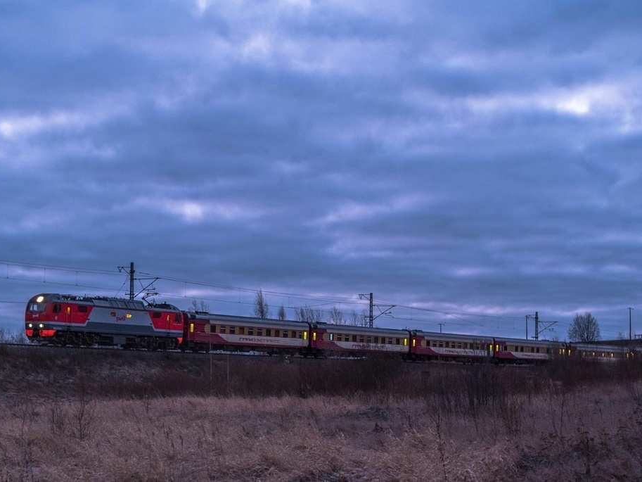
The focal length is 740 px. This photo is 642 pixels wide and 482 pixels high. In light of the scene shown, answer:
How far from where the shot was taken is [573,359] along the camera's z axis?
38262mm

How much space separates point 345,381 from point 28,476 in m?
21.9

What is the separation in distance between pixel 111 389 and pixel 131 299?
17.6m

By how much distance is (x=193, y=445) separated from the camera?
15.0 meters

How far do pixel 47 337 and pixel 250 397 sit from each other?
21.2m

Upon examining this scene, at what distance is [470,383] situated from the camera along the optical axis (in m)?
22.0

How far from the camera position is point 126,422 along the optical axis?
1958 cm

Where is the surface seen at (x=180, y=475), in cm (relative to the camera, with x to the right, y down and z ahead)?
(-235, 392, 1235)

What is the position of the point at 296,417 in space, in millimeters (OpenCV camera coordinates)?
(-732, 5248, 21937)

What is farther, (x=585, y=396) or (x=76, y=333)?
(x=76, y=333)

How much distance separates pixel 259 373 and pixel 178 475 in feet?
88.4

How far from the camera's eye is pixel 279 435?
647 inches

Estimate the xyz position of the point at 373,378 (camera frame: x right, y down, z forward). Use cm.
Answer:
(234, 621, 3325)

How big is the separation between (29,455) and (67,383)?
93.8 ft

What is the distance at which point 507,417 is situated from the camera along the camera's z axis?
703 inches

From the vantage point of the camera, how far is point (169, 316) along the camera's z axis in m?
53.1

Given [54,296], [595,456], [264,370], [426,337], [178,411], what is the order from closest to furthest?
[595,456]
[178,411]
[264,370]
[54,296]
[426,337]

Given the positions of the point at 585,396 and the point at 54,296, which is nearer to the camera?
the point at 585,396

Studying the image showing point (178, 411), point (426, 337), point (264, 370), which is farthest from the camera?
point (426, 337)

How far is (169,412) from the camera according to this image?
24146 millimetres

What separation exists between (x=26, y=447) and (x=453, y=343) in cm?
5330

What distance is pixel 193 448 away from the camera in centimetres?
1462

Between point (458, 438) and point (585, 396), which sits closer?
point (458, 438)
